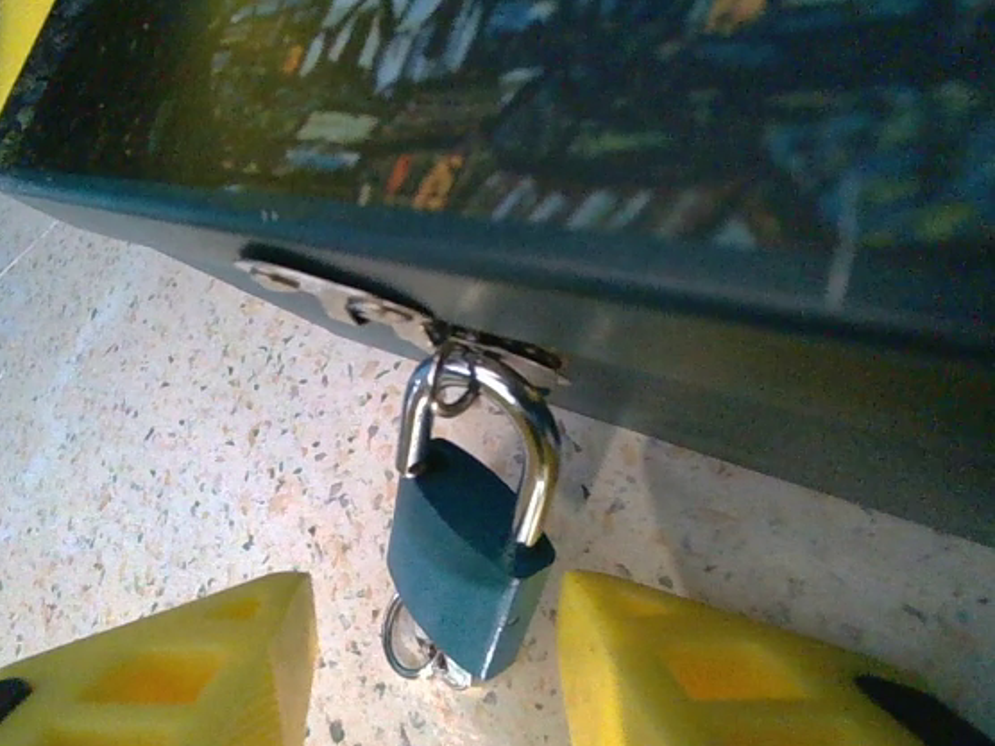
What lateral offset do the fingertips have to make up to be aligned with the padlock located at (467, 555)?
Close to 4 millimeters right.
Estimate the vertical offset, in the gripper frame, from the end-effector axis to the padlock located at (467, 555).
A correction of 10 millimeters up.
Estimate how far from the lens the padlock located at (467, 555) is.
Roughly 88 millimeters.
